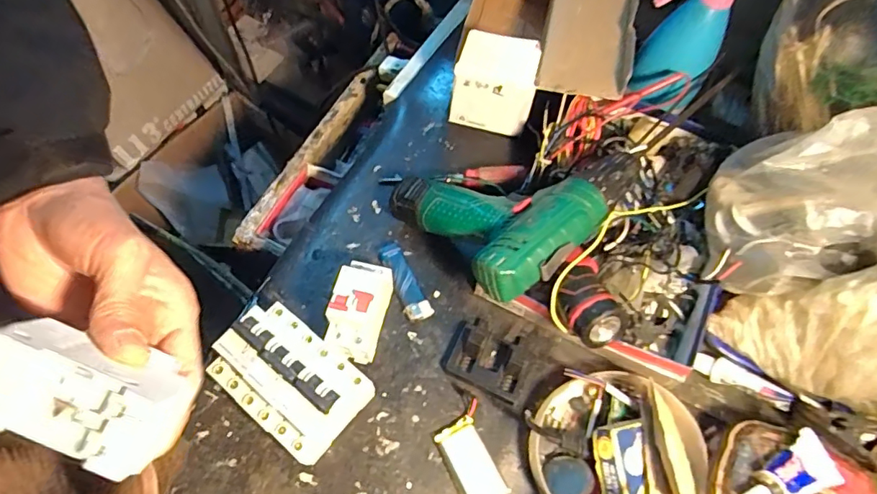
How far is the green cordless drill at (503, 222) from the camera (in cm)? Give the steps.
Opposite edges: (389, 204), (639, 174)
Actual size: about 23.3 cm
Apparent size = sqrt((639 - 389)^2 + (204 - 174)^2) = 252 px
Focal length: about 520 px
Distance from the camera = focal length * actual size / apparent size = 520 * 23.3 / 252 = 48.1 cm
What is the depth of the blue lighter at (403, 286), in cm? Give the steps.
Opposite edges: (383, 244), (423, 319)
Actual size: about 8.1 cm
Apparent size = sqrt((423 - 383)^2 + (319 - 244)^2) = 85 px
Distance from the camera = focal length * actual size / apparent size = 520 * 8.1 / 85 = 49.6 cm
